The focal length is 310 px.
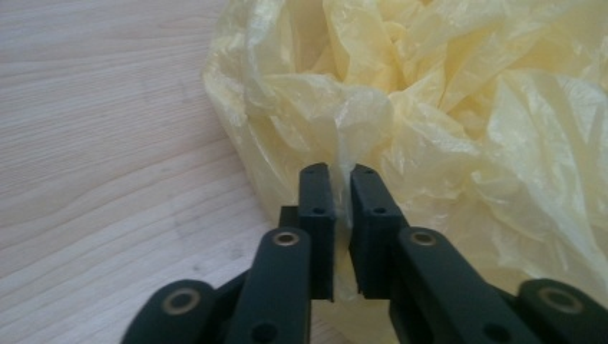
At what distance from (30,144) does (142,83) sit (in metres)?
0.064

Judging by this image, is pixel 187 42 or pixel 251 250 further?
pixel 187 42

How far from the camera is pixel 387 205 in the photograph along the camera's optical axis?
3.17 inches

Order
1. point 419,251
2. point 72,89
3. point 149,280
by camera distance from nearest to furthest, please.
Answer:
point 419,251
point 149,280
point 72,89

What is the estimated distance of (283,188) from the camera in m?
0.118

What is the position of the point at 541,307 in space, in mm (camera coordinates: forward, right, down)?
(56, 43, 25)

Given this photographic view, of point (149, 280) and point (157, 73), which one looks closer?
point (149, 280)

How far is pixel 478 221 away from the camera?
0.121 meters

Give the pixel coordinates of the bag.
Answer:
[430, 122]

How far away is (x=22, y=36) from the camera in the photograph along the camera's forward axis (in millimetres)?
197

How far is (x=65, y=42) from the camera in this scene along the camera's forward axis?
7.73 inches

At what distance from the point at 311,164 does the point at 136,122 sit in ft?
0.370

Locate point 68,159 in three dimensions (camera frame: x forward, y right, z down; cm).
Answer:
(15.7, -12.0, -0.6)

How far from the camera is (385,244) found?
78 millimetres

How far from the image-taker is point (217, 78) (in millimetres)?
138

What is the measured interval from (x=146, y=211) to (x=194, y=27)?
13.1 cm

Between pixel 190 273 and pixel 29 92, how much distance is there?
0.480 feet

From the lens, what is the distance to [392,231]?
0.254 ft
